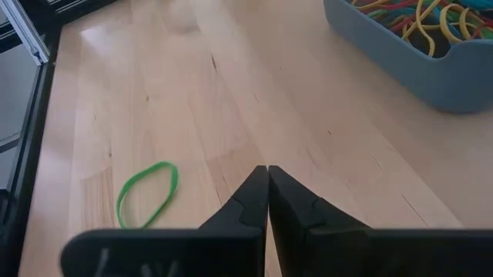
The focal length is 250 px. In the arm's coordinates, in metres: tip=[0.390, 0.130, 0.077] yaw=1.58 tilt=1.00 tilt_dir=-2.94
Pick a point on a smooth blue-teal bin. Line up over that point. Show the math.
Smooth blue-teal bin: pixel (447, 80)
Spot straight below the gripper: (295, 231)
Gap right in the image ≈ 0.113 m
Gap up in the image ≈ 0.078 m
Image right, in the arm's axes = (cos(yaw), sin(yaw)) = (cos(1.58), sin(1.58)) = (-0.009, 1.000)
Image up, in the arm's axes = (-sin(yaw), cos(yaw)) = (-1.000, -0.009)
Move = gap right * image right + gap up * image up = 0.113 * (-0.009, 1.000) + 0.078 * (-1.000, -0.009) = (-0.079, 0.112) m
Goal = tip + move = (0.390, 0.130) + (-0.079, 0.112) = (0.311, 0.242) m
Length of the move = sqrt((-0.079)^2 + 0.112^2) = 0.137 m
Lined up already (within 0.02 m)? 0.137 >= 0.02, so no
